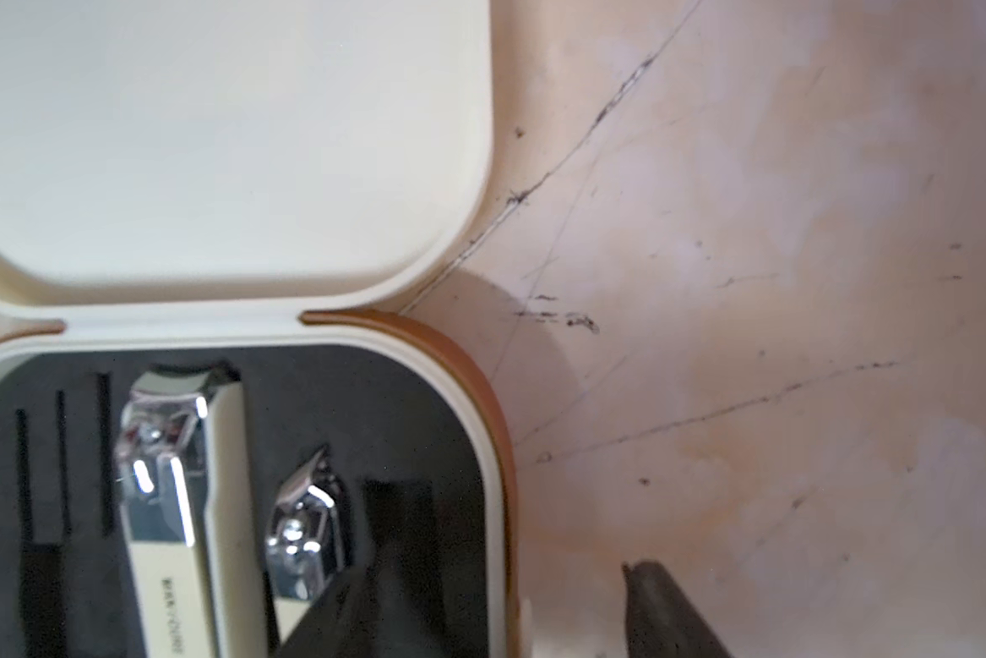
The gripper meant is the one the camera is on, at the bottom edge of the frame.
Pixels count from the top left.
Viewed through the wrist-mounted camera, the large clipper seen at column 179, row 542 is displaced vertically from the gripper's boresight by 12 millimetres up.
Measured from the camera, the large clipper seen at column 179, row 542 is 93 millimetres away.
To grasp the large clipper seen at column 179, row 542, the jaws have to slide left.
